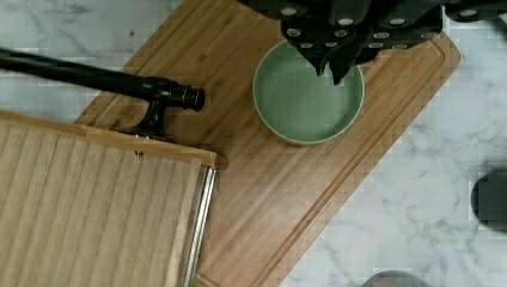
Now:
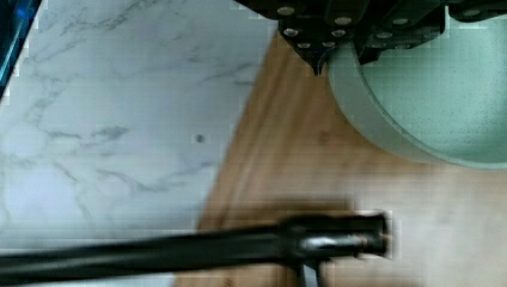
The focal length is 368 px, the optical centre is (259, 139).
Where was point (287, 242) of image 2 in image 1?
[149, 87]
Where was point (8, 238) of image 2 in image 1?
out of view
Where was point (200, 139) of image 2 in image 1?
[132, 34]
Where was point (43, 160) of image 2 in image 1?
[24, 10]
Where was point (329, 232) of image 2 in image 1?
[171, 89]
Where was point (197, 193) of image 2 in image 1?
[118, 66]
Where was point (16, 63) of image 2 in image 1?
out of view
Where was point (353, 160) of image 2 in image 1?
[214, 76]
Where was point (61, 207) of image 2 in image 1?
[26, 44]
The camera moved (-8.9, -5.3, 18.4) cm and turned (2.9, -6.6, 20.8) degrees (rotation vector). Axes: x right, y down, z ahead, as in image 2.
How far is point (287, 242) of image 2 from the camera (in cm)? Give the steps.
Match in image 1: (149, 87)
Lens distortion: small
Corrected for the turn = (149, 87) rotated by (-2.9, 6.6, -20.8) degrees = (186, 140)
Parallax in y = 140 - 242 = -102 px
Pixels from centre = 140 - 139 = 1 px
Depth = (focal length * move down - pixels from centre * move ahead) / parallax = (368 * (-5.3) - 1 * 18.4) / (-102) = (-1950.4 - 18.4) / (-102) = -1968.8 / (-102) = 19.3 cm
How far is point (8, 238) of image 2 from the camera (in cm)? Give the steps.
Match in image 1: out of view, so can't triangulate
Estimated depth: about 32.9 cm
